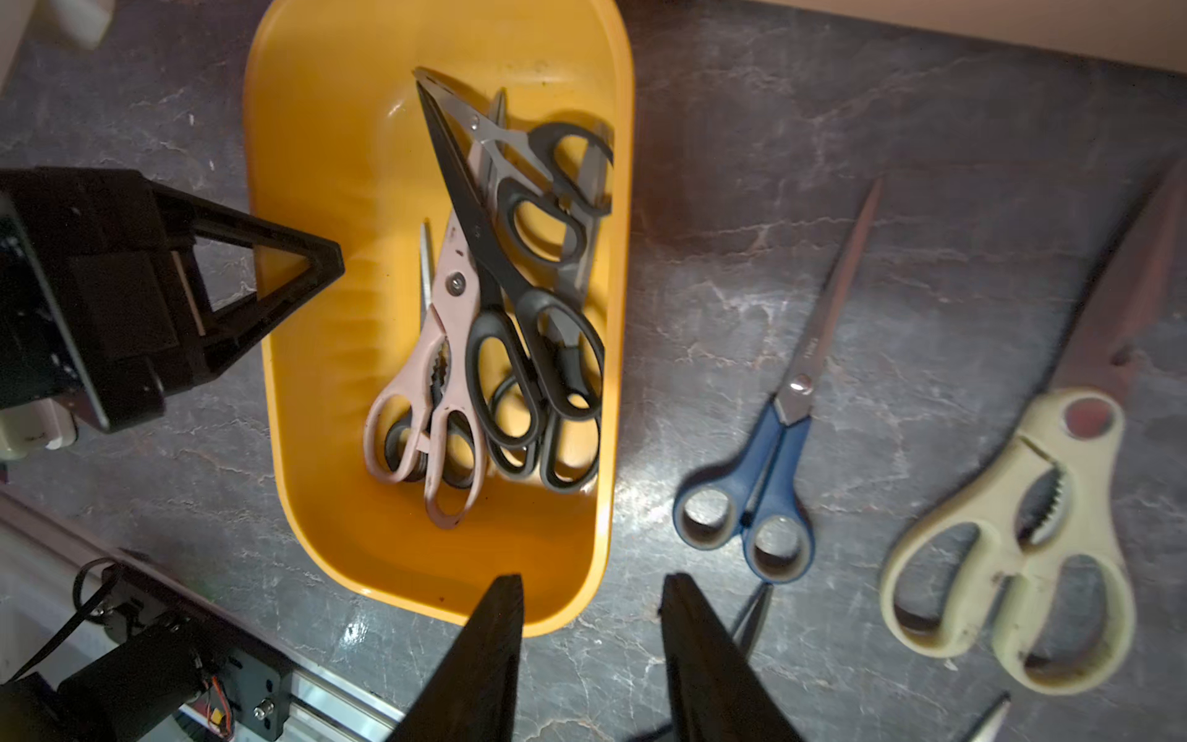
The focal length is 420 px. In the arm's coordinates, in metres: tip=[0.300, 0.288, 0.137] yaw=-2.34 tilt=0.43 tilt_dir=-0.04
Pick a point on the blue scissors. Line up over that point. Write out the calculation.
Blue scissors: at (756, 485)
Where the gripper would land: (659, 435)
Offset right in the picture ≈ 0.047 m
Offset up in the picture ≈ -0.018 m
Picture right, in the arm's axes = (cos(yaw), sin(yaw)) = (cos(-2.34), sin(-2.34)) = (-0.696, -0.718)
Picture up, in the arm's axes = (-sin(yaw), cos(yaw)) = (0.718, -0.696)
Move = offset right × picture right + offset up × picture up = 0.047 × (-0.696, -0.718) + (-0.018) × (0.718, -0.696) = (-0.046, -0.021) m
Target = tip + move = (0.300, 0.288) + (-0.046, -0.021) = (0.254, 0.267) m
Length of the move = √((-0.046)² + (-0.021)²) = 0.051 m
Lined up before moving (within 0.02 m)? 0.051 ≥ 0.02, so no
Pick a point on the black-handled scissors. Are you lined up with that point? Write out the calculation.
Black-handled scissors: at (538, 305)
Where the gripper would land: (659, 435)
Offset right in the picture ≈ -0.057 m
Offset up in the picture ≈ 0.060 m
Picture right, in the arm's axes = (cos(yaw), sin(yaw)) = (cos(-2.34), sin(-2.34)) = (-0.696, -0.718)
Picture up, in the arm's axes = (-sin(yaw), cos(yaw)) = (0.718, -0.696)
Move = offset right × picture right + offset up × picture up = -0.057 × (-0.696, -0.718) + 0.060 × (0.718, -0.696) = (0.083, -0.001) m
Target = tip + move = (0.300, 0.288) + (0.083, -0.001) = (0.383, 0.287) m
Length of the move = √(0.083² + (-0.001)²) = 0.083 m
Lined up (within 0.02 m)? 0.083 ≥ 0.02, so no
